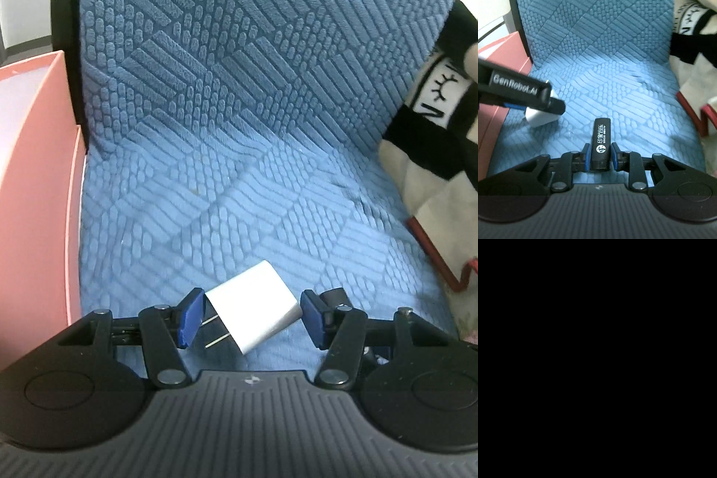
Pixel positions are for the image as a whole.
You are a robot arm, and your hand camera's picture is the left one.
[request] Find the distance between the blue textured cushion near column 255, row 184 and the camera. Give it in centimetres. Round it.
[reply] 28 centimetres
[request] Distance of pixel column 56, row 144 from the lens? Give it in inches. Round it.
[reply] 7 inches
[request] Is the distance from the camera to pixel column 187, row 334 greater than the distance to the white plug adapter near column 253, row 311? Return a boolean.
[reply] false
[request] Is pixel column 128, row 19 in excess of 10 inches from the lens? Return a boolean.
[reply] false
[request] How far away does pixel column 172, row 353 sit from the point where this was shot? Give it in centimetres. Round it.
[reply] 7 centimetres
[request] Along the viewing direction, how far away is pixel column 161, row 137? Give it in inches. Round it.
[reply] 11 inches
